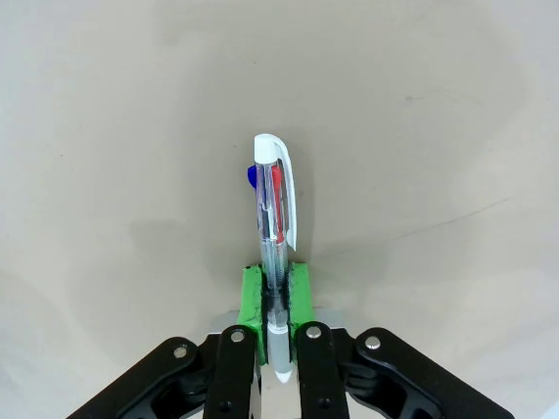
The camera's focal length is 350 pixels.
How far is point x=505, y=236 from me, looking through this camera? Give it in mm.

142 mm.

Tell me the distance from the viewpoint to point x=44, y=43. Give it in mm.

98 mm.

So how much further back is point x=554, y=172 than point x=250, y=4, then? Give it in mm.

28 mm.

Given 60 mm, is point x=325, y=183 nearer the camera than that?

No.

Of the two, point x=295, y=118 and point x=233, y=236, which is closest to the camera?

Point x=295, y=118.

